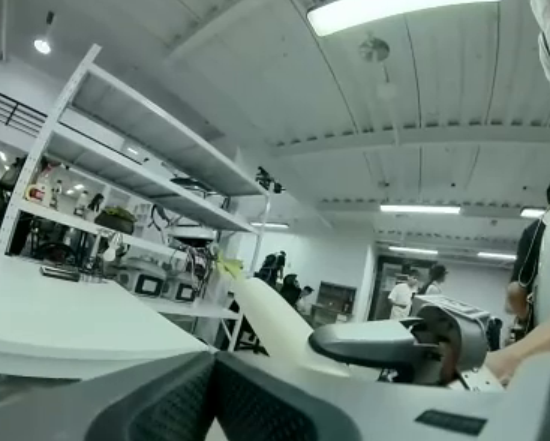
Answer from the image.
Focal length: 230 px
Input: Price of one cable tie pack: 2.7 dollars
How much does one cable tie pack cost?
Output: One cable tie pack costs 2.7 dollars.
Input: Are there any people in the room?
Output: Yes, there are several.
Input: Estimate how far from the lens the panel @ x=282, y=326 is. Roughly is fine.
Output: 0.2 m
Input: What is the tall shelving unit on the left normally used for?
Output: It is normally used for storing and organizing items.
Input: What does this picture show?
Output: It shows a tilted view of a bright workshop-like room with a white table, metal shelves, several people in the background, and dark gripper parts in the foreground.
